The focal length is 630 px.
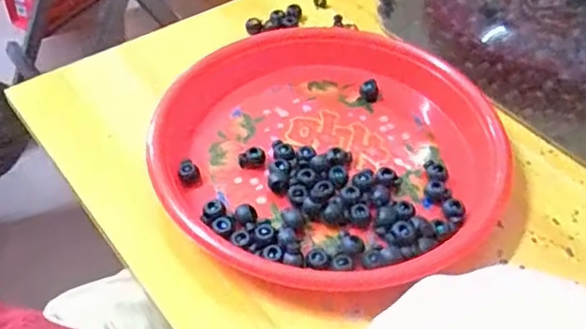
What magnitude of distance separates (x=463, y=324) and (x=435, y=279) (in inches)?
1.19

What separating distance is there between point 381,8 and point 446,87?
0.118 meters

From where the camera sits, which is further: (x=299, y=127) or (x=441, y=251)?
(x=299, y=127)

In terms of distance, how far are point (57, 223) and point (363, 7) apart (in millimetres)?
667

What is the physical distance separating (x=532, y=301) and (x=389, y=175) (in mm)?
128

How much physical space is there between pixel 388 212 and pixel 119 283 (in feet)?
0.647

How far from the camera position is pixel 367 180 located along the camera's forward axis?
44.5 centimetres

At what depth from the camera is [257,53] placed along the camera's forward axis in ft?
1.742

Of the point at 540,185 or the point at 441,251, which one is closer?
the point at 441,251

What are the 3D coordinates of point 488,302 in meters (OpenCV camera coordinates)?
(0.117, 0.083, 0.376)

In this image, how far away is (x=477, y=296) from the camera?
37.7 centimetres

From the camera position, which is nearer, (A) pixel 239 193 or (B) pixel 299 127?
(A) pixel 239 193

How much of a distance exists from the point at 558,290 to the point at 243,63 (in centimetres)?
29.8

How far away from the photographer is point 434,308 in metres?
0.373

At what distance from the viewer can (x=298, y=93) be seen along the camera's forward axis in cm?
52.5

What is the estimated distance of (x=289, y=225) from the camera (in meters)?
0.417

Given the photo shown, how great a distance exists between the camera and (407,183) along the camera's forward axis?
457mm

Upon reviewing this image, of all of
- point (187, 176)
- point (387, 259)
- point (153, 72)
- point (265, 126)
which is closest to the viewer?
point (387, 259)

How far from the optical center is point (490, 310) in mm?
373

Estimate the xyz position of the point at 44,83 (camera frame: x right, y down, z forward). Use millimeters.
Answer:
(-211, -69, 530)

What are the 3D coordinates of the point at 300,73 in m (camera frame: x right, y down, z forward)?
(0.006, -0.078, 0.536)

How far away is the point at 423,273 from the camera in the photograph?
1.248 ft

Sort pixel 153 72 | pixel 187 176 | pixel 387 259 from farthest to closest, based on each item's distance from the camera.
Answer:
pixel 153 72 > pixel 187 176 > pixel 387 259
